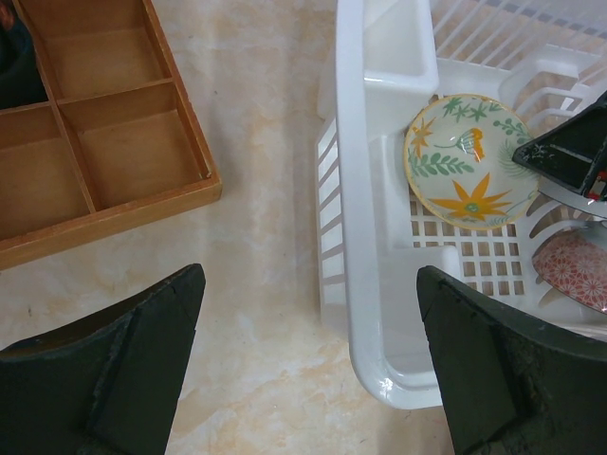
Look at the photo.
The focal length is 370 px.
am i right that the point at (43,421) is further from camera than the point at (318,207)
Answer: No.
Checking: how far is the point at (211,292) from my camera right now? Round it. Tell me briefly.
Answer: Somewhere near 30 centimetres.
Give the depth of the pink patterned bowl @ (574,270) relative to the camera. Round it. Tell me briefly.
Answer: 32 centimetres.
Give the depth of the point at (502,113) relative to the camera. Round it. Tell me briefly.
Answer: Around 33 centimetres.
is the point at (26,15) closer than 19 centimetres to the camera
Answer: No.
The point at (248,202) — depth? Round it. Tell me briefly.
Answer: 32 centimetres, roughly.
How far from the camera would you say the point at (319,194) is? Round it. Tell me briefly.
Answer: About 31 centimetres from the camera.
